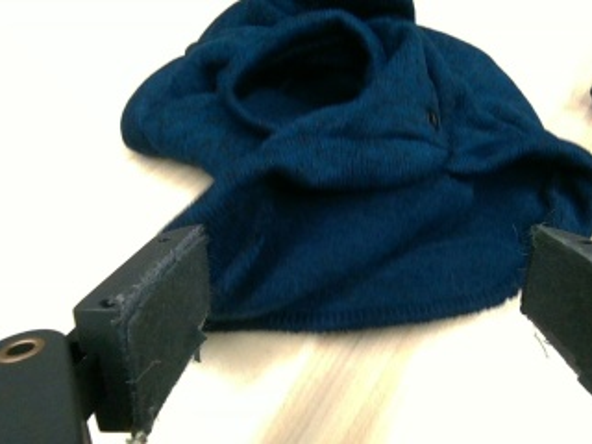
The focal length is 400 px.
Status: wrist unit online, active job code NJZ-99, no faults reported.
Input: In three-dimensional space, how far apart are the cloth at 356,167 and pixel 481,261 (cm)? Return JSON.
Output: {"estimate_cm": 7.4}
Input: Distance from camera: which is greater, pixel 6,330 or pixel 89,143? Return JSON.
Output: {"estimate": "pixel 89,143"}
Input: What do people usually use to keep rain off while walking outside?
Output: An umbrella
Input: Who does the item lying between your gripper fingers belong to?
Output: I can't tell who owns it from the photo.
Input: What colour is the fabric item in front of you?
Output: It is dark blue.
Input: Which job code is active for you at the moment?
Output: The active job code is NJZ-99.
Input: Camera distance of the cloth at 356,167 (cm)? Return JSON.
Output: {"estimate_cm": 16.2}
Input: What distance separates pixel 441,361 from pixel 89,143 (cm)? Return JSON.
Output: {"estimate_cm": 22.0}
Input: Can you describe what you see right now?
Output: I see a crumpled dark blue knitted garment lying on a pale, brightly lit surface, with my black gripper fingers on either side.
